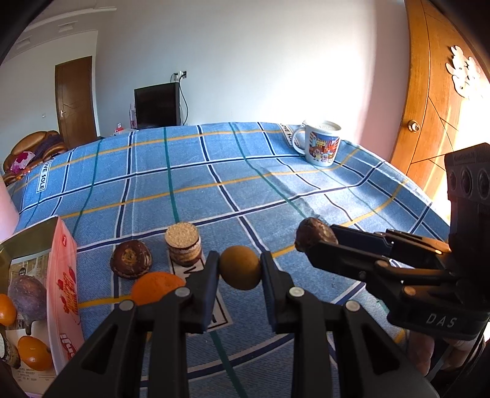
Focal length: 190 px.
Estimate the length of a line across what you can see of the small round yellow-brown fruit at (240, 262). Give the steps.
True size ≈ 2.8 cm
Edge pixels: (240, 245), (240, 290)
Size in the image = 290 - 245 = 45 px
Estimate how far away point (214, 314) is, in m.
0.134
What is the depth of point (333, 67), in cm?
73.2
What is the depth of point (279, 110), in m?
1.080
